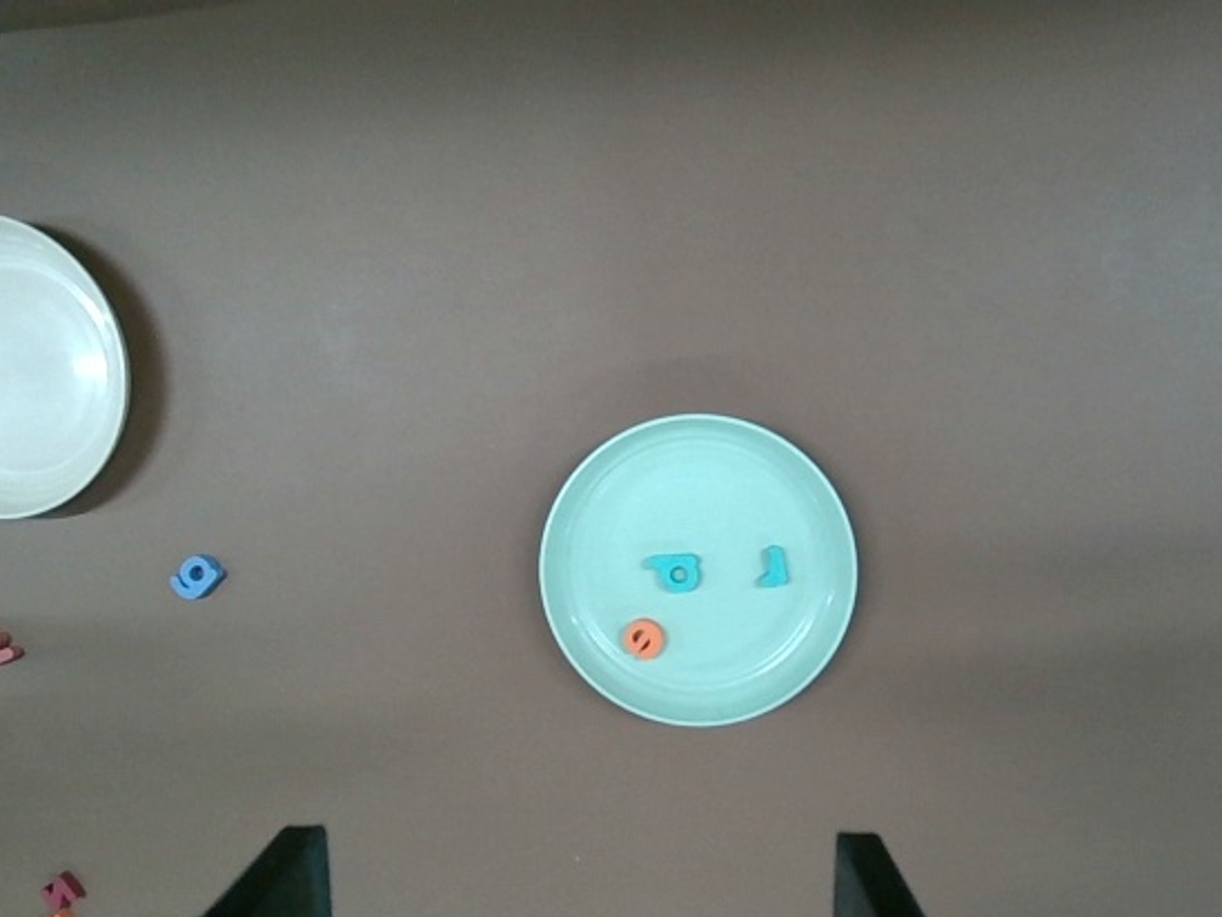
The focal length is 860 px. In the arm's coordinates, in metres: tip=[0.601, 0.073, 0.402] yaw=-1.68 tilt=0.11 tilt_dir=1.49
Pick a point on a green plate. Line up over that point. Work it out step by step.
Green plate: pixel (702, 570)
Spot straight below the gripper: (689, 556)
Gap right in the picture ≈ 0.008 m
Gap up in the picture ≈ -0.010 m
Picture right, in the arm's axes = (cos(yaw), sin(yaw)) = (cos(-1.68), sin(-1.68)) = (-0.109, -0.994)
Picture up, in the arm's axes = (-sin(yaw), cos(yaw)) = (0.994, -0.109)
Move = gap right × picture right + gap up × picture up = 0.008 × (-0.109, -0.994) + (-0.010) × (0.994, -0.109) = (-0.011, -0.007) m
Goal = tip + move = (0.601, 0.073) + (-0.011, -0.007) = (0.590, 0.066) m
Distance to move = √((-0.011)² + (-0.007)²) = 0.013 m
Lined up before moving (within 0.02 m)? 0.013 < 0.02, so yes
